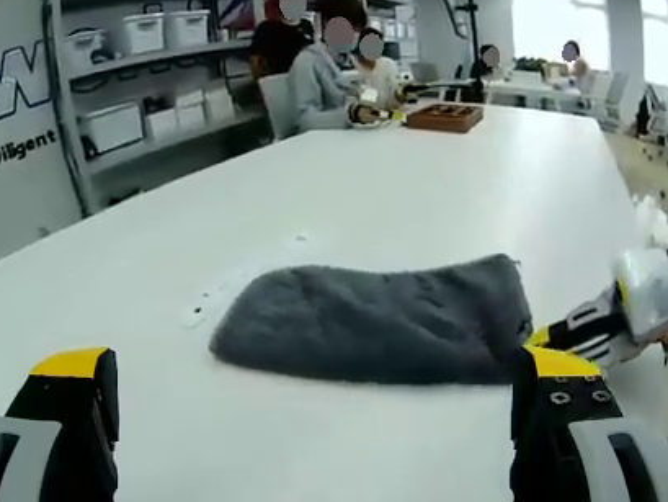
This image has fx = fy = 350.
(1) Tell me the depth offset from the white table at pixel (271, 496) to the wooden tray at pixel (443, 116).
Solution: 100 cm
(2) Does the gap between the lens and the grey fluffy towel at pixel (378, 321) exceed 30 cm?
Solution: yes
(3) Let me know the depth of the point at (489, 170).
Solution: 81 cm
